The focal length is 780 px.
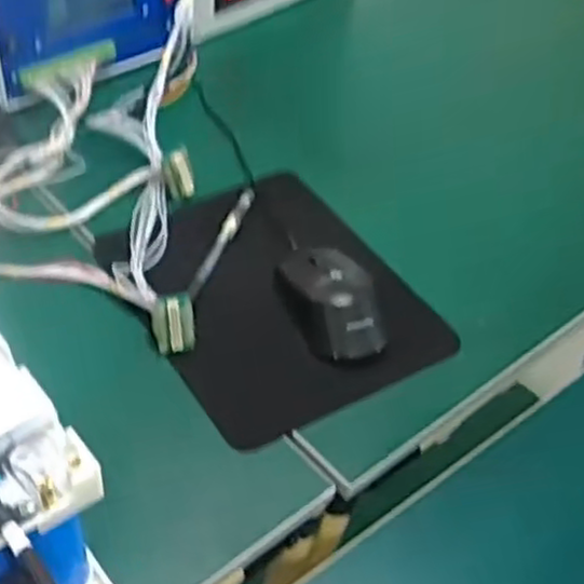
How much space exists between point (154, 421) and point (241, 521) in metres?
0.10

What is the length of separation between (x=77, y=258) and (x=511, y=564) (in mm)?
438

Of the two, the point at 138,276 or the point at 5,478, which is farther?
the point at 138,276

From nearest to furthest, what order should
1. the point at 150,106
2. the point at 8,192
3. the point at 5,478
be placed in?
the point at 5,478
the point at 8,192
the point at 150,106

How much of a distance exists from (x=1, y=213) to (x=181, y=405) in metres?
0.23

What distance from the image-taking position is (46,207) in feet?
2.14

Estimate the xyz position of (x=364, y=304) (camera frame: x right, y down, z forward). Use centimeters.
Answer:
(5.0, 1.2, 59.3)

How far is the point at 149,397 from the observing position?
54.9 cm

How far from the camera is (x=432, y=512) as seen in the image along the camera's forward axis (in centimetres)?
68.4

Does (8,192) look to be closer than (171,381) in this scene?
No

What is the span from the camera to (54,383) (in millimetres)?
560

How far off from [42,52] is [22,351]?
298mm

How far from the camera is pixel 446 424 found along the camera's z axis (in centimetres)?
60.2

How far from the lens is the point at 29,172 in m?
0.66

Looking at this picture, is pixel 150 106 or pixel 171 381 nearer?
pixel 171 381

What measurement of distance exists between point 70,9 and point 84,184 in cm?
15.8

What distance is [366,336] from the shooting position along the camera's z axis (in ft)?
1.94

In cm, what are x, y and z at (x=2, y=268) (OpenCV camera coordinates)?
(-23.0, -2.0, 60.1)

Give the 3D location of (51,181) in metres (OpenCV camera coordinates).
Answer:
(-0.212, -0.097, 0.681)

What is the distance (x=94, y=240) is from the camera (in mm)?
639

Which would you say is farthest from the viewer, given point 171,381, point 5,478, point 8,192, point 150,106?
point 150,106

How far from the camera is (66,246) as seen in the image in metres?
0.63

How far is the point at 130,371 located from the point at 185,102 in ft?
1.11
